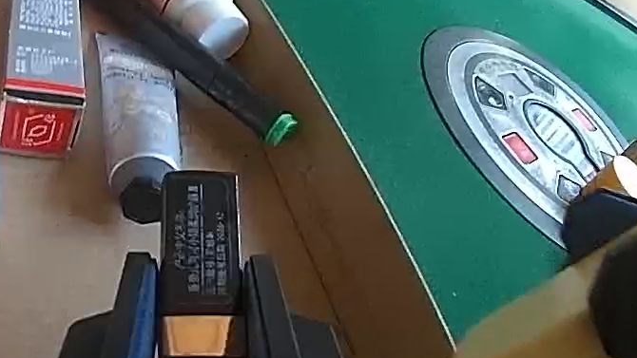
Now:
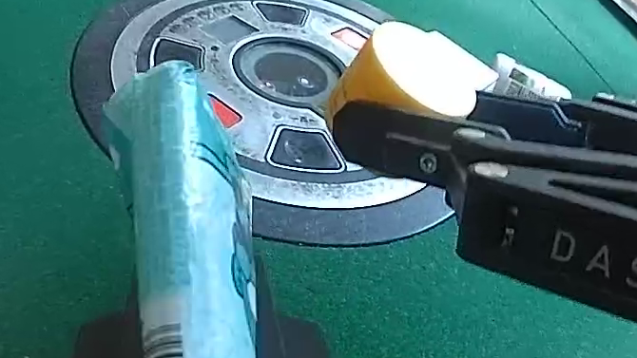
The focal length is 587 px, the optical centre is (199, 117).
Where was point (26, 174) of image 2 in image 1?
[420, 155]
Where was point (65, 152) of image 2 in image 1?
[441, 146]
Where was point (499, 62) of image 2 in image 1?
out of view
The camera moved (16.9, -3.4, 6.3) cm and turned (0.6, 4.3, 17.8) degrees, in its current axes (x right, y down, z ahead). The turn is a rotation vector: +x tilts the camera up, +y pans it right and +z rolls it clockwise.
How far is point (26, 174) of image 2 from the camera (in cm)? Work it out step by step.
Same point in image 1: (420, 155)
Lens distortion: too large to triangulate
Depth: about 23.9 cm
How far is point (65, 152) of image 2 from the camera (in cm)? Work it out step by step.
Same point in image 1: (441, 146)
Lens distortion: too large to triangulate
Depth: about 25.2 cm
